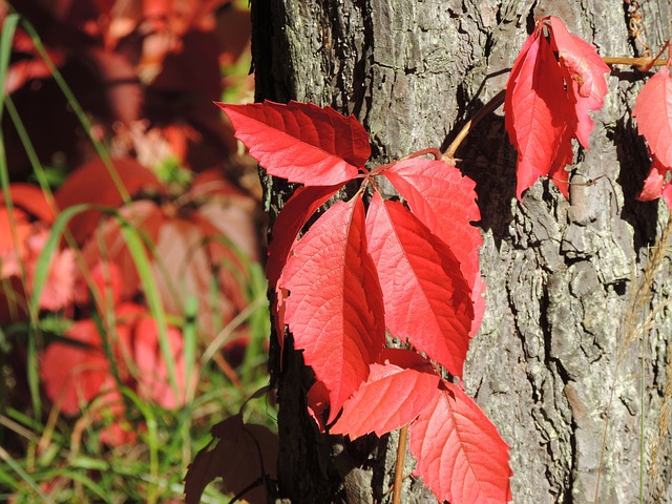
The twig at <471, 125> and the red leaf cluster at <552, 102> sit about 4.0 cm from each other.
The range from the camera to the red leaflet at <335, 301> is 45.2 cm.
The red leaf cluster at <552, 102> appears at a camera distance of 47.2 cm.
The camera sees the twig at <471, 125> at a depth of 49.5 cm.
